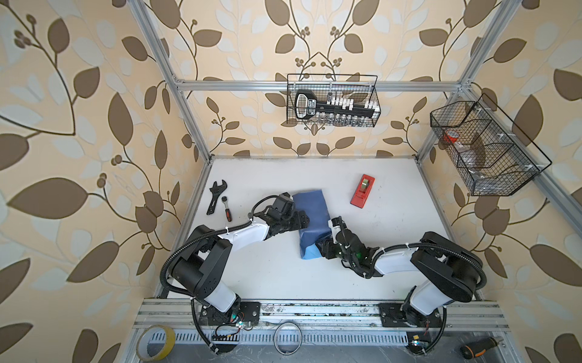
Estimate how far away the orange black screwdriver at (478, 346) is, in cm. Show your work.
Physical size ~ 12.7 cm
Opposite edges: (460, 354), (497, 339)
Apparent size = sqrt((497 - 460)**2 + (354 - 339)**2) = 40 px
Focal length ~ 220 px
Distance from the camera = focal length * physical size / apparent size = 220 * 12.7 / 40 = 69.8 cm
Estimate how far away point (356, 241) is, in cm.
70.1
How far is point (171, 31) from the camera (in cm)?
80.0
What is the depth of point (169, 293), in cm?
80.7
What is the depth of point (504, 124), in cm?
75.0
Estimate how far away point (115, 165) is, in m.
0.664
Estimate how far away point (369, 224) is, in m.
0.969
